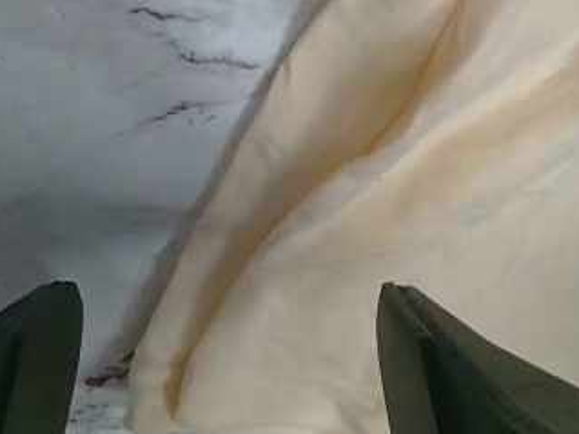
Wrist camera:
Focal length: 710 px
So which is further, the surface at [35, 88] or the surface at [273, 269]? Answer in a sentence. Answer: Comparing the surface at [273, 269] and the surface at [35, 88], the more distant object is the surface at [273, 269].
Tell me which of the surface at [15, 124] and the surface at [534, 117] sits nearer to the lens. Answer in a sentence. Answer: Of the surface at [15, 124] and the surface at [534, 117], the lower depth value goes to the surface at [15, 124].
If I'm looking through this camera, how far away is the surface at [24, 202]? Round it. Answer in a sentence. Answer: The surface at [24, 202] has a depth from the camera of 14 centimeters.
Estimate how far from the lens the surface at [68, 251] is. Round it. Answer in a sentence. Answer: The photo places the surface at [68, 251] at a depth of 15 centimeters.
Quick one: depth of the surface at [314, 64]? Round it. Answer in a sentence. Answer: The photo places the surface at [314, 64] at a depth of 16 centimeters.
